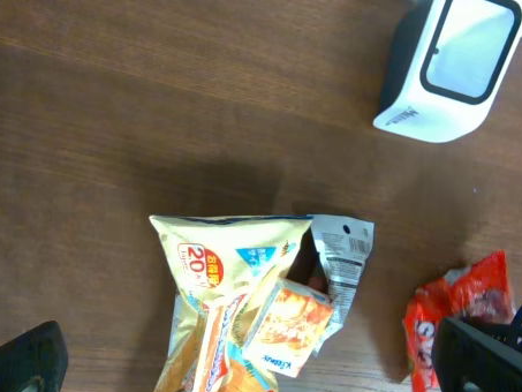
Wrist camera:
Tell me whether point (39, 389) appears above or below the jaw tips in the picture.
below
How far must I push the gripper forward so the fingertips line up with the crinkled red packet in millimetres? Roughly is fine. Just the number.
214
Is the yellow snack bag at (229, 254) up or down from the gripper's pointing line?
down
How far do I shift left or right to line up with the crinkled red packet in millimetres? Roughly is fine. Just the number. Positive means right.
+206
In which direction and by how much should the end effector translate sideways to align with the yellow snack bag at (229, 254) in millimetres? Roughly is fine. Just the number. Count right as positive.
-17
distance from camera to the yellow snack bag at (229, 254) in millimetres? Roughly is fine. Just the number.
284
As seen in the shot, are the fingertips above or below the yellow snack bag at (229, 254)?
below
